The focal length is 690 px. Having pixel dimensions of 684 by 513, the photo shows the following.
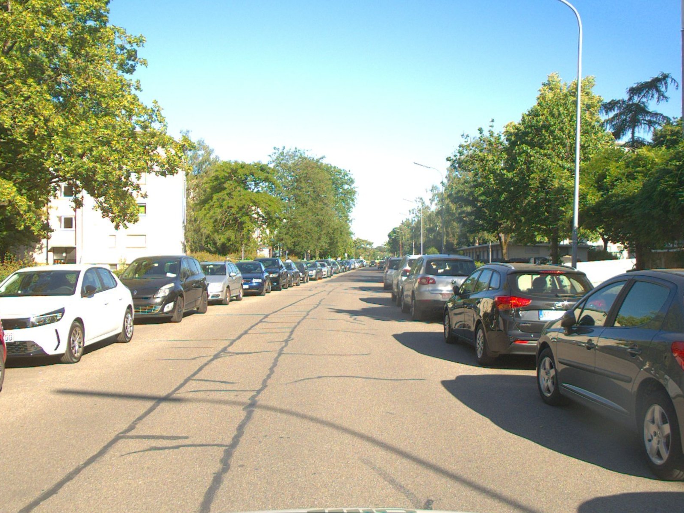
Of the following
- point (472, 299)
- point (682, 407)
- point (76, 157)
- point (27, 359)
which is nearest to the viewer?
point (682, 407)

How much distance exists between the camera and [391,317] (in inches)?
742

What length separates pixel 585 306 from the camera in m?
7.03

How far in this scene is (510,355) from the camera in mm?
10001

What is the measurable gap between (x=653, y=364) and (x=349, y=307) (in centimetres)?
1730

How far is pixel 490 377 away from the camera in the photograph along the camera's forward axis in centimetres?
947

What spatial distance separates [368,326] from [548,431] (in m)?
9.68

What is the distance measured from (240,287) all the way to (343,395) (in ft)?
58.4

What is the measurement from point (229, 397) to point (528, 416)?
3275 millimetres

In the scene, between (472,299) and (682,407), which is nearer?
(682,407)

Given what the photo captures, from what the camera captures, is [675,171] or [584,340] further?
[675,171]

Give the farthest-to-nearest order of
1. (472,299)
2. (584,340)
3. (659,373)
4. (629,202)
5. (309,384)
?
(629,202) → (472,299) → (309,384) → (584,340) → (659,373)

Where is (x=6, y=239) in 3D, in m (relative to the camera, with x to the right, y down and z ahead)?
(-18.27, -0.89, 37.11)

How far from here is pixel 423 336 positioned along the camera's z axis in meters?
14.2

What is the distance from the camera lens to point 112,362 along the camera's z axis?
1089 cm

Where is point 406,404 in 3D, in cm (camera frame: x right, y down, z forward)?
(71, 154, 757)

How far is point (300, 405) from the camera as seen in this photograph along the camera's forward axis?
735cm

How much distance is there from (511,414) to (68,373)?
6277 mm

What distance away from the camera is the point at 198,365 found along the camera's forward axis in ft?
34.1

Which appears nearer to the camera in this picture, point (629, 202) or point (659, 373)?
point (659, 373)

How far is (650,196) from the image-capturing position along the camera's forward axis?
1830 cm

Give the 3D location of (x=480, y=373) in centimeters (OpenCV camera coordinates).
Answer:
(195, 158, 979)

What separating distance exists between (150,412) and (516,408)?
3.86 metres
